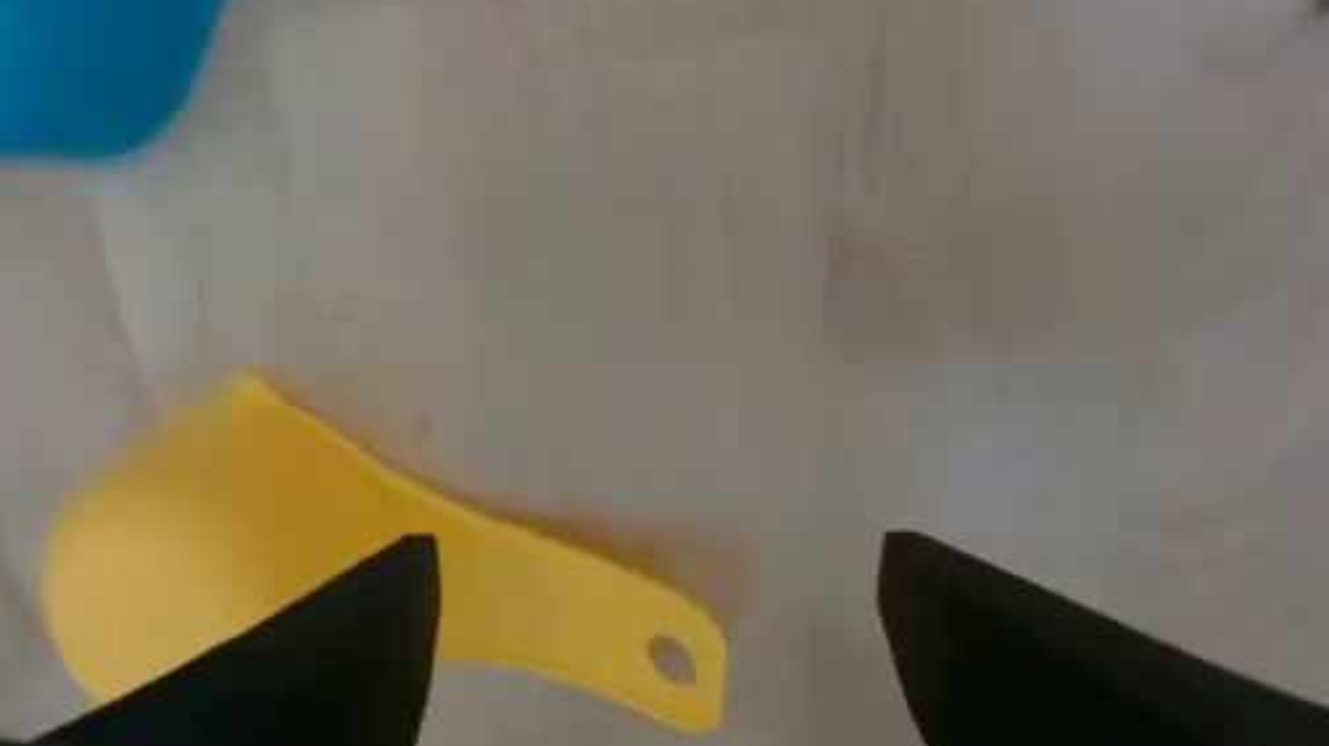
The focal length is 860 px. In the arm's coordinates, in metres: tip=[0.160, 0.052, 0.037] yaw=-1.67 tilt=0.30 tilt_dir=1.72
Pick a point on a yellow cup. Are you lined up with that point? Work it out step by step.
Yellow cup: at (151, 575)
Spot straight below the gripper: (710, 423)
Gap right in the image ≈ -0.087 m
Gap up in the image ≈ -0.022 m
Image right, in the arm's axes = (cos(yaw), sin(yaw)) = (cos(-1.67), sin(-1.67)) = (-0.099, -0.995)
Image up, in the arm's axes = (-sin(yaw), cos(yaw)) = (0.995, -0.099)
Move = gap right × image right + gap up × image up = -0.087 × (-0.099, -0.995) + (-0.022) × (0.995, -0.099) = (-0.013, 0.089) m
Target = tip + move = (0.160, 0.052) + (-0.013, 0.089) = (0.147, 0.141) m
Distance to move = √((-0.013)² + 0.089²) = 0.090 m
Lined up (within 0.02 m)? 0.090 ≥ 0.02, so no
